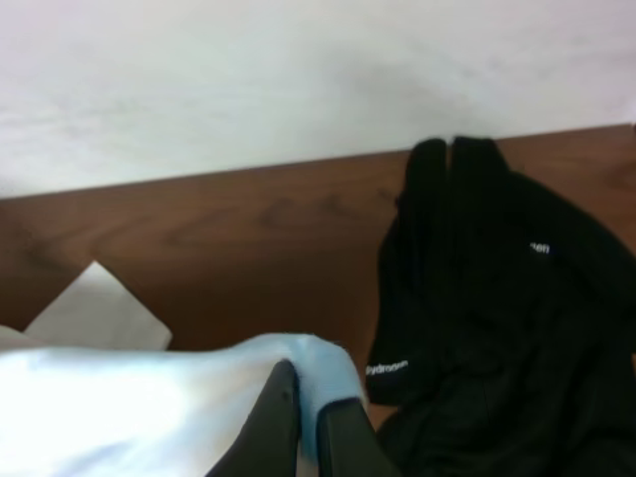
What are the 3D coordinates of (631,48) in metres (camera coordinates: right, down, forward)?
(0.378, -0.229, 0.520)

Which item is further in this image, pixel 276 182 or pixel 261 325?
pixel 276 182

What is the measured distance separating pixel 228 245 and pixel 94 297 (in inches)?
7.37

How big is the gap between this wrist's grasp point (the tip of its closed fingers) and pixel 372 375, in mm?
415

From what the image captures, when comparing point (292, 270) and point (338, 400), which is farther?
point (292, 270)

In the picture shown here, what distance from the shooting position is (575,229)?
0.54 metres

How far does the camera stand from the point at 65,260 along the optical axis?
0.59 metres

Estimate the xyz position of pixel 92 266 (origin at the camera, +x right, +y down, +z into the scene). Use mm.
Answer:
(-309, 39, 580)

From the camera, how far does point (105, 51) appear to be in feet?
1.47

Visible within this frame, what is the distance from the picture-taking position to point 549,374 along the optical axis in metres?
0.46

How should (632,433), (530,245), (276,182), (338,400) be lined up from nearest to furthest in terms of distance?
1. (338,400)
2. (632,433)
3. (530,245)
4. (276,182)

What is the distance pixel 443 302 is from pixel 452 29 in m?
0.31

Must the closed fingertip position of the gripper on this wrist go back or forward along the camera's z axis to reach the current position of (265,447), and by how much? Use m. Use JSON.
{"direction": "back", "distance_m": 0.035}

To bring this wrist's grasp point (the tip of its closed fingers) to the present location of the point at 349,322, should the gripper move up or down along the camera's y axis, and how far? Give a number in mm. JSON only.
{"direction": "down", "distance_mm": 68}

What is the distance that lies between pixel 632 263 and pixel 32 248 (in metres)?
0.78

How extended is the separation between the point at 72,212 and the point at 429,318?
526mm

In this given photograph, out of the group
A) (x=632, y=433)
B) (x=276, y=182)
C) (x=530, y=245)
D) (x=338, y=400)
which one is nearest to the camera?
(x=338, y=400)

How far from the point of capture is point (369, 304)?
53.3 centimetres

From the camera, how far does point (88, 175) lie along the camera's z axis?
2.039ft

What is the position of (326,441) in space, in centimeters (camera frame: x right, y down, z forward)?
(0.1, 2.9, 6.2)

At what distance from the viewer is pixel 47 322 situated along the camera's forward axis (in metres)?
0.55

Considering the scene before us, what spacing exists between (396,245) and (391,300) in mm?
75

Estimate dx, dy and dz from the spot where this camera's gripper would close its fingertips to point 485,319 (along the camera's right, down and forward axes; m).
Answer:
(0.192, 0.058, 0.397)

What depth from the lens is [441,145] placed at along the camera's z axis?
2.036ft

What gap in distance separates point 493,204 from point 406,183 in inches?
4.67

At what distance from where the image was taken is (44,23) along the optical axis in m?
0.41

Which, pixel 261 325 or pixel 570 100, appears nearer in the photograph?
pixel 261 325
